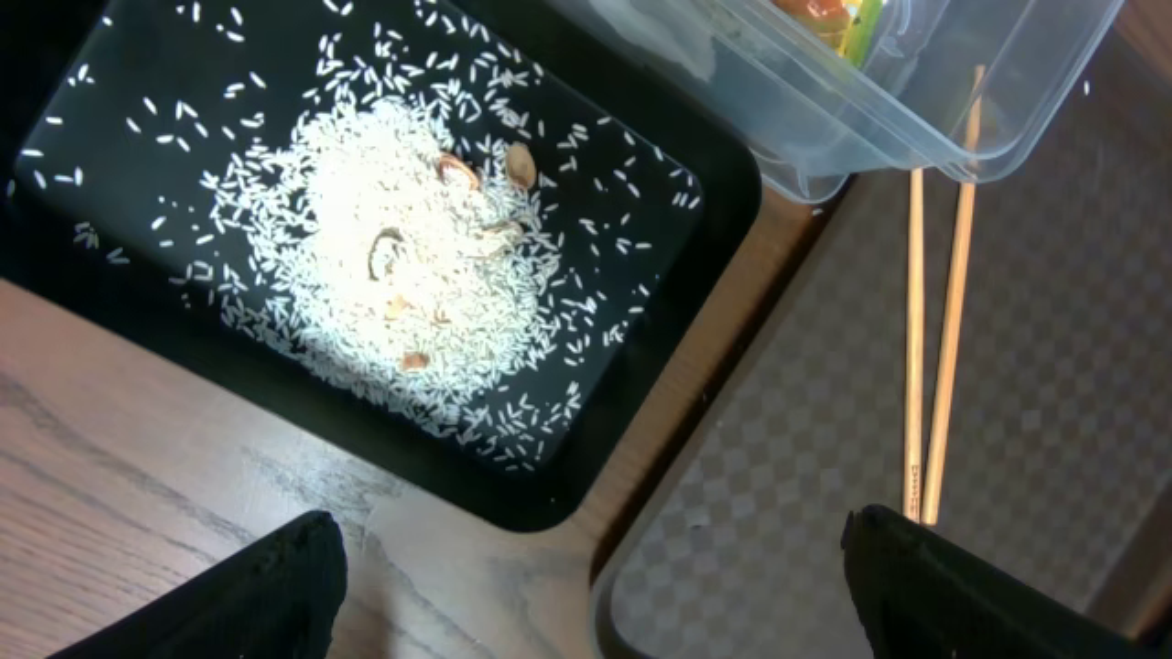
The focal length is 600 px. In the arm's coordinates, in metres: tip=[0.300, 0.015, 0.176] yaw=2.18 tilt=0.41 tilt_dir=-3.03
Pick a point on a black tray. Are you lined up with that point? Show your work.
Black tray: pixel (522, 500)
Going straight down, the gripper lands at: (506, 363)
Offset right in the picture ≈ 0.006 m
Offset up in the picture ≈ -0.061 m
Picture right, in the arm's axes = (cos(yaw), sin(yaw)) = (cos(2.18), sin(2.18)) = (-0.572, 0.820)
Picture up, in the arm's axes = (-sin(yaw), cos(yaw)) = (-0.820, -0.572)
Move = offset right · picture right + offset up · picture up = 0.006 · (-0.572, 0.820) + (-0.061) · (-0.820, -0.572) = (0.047, 0.040) m
Goal = tip + move = (0.300, 0.015) + (0.047, 0.040) = (0.347, 0.055) m
Distance to move = √(0.047² + 0.040²) = 0.062 m
Lined up (within 0.02 m)? 0.062 ≥ 0.02, so no
